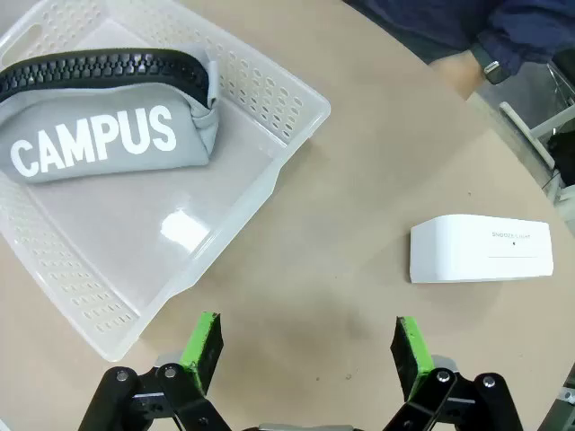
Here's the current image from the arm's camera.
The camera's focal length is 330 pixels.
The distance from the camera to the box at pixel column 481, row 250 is 20.7 cm.
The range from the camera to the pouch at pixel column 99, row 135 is 21.0 cm.
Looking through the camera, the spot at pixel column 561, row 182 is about 139.9 cm away.
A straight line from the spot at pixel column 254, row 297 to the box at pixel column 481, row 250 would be 17.7 cm long.
